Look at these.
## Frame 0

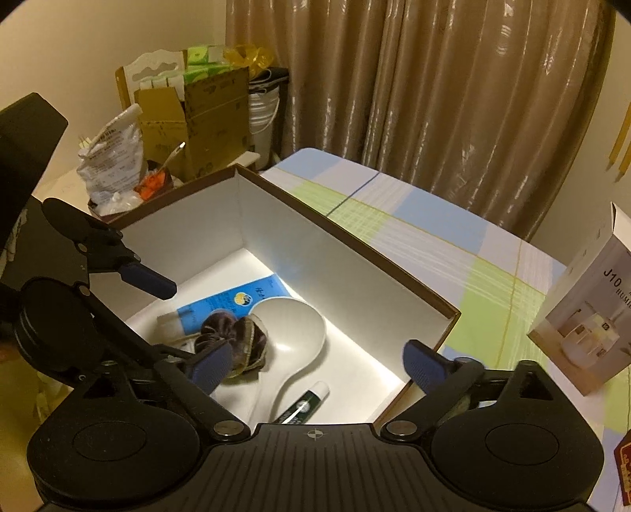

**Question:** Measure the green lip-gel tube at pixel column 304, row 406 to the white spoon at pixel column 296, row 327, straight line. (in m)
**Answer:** Approximately 0.072 meters.

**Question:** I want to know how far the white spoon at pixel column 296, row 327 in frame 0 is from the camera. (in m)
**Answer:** Approximately 0.264 meters.

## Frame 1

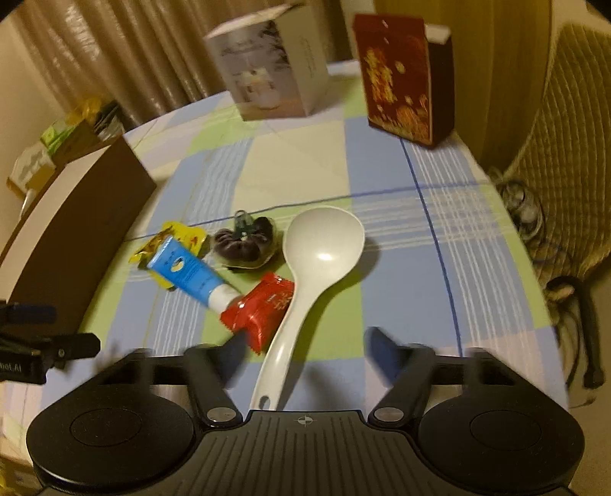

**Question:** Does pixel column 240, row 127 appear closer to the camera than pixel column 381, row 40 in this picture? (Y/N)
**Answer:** N.

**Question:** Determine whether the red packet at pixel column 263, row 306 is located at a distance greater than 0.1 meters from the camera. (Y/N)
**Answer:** Y.

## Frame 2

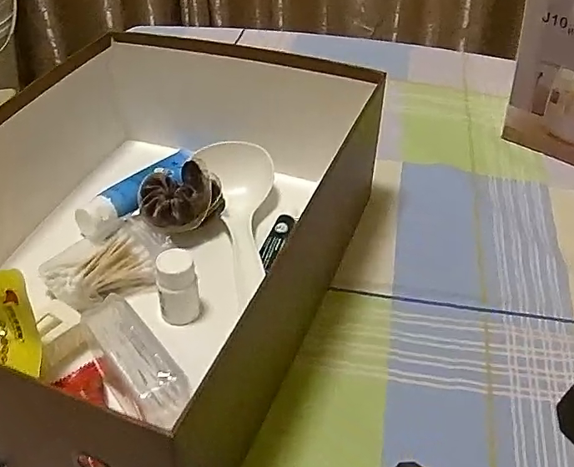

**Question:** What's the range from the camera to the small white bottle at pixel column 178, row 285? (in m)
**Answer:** Approximately 0.395 meters.

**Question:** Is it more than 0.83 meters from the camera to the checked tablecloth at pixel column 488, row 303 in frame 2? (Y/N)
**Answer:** N.

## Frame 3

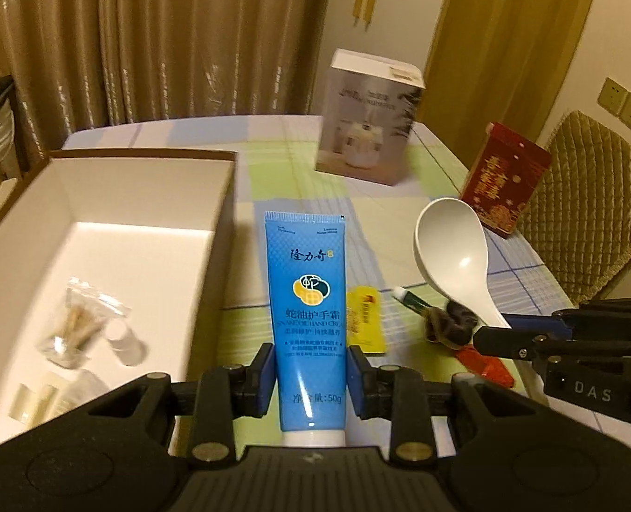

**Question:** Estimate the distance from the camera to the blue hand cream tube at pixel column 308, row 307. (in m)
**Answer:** Approximately 0.147 meters.

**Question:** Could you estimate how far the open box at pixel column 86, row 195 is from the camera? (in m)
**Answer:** Approximately 0.370 meters.

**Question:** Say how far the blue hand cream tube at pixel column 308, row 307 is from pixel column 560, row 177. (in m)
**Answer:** Approximately 0.997 meters.

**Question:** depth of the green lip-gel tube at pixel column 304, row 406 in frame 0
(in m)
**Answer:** Approximately 0.228 meters.

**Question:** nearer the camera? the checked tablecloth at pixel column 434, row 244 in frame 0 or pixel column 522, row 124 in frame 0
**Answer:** The checked tablecloth at pixel column 434, row 244 in frame 0.

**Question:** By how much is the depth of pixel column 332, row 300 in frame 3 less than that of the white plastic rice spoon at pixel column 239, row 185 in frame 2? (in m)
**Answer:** 0.365 meters.

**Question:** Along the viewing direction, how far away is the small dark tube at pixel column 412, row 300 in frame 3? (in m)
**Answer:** Approximately 0.390 meters.

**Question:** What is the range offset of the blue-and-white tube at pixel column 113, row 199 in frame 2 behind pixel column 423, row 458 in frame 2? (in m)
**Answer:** Approximately 0.137 meters.

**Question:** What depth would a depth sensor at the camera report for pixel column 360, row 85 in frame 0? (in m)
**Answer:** Approximately 1.093 meters.

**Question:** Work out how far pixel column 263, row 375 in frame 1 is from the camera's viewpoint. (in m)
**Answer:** Approximately 0.204 meters.

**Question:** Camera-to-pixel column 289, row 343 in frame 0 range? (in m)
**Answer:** Approximately 0.264 meters.

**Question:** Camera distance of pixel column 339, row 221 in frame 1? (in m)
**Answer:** Approximately 0.243 meters.

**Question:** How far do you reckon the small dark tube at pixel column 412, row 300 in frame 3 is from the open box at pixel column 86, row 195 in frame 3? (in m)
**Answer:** Approximately 0.429 meters.

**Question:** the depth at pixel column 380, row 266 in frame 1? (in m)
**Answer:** Approximately 0.247 meters.

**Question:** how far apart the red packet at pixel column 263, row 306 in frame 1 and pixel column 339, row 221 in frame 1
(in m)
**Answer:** Approximately 0.097 meters.

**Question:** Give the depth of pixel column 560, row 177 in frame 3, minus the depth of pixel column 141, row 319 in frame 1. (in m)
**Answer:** 0.514 meters.

